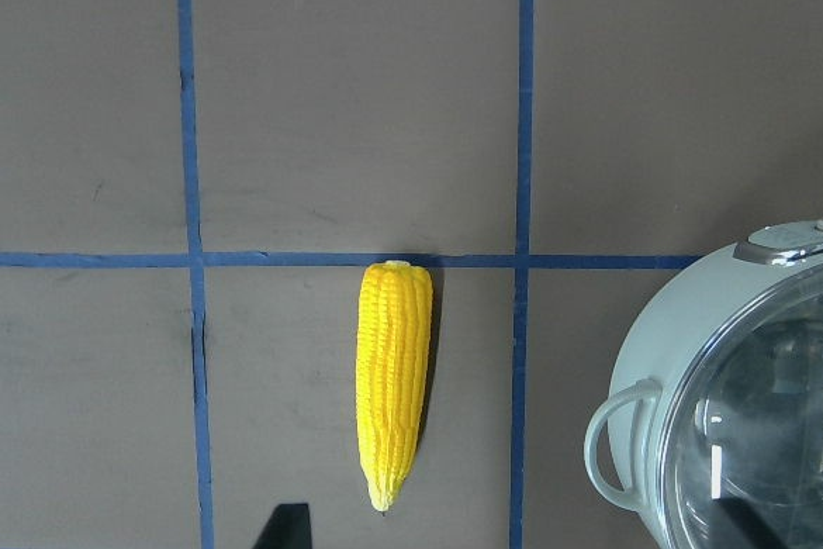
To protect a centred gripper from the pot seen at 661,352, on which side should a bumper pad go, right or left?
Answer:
right
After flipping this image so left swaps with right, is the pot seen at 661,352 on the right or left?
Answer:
left
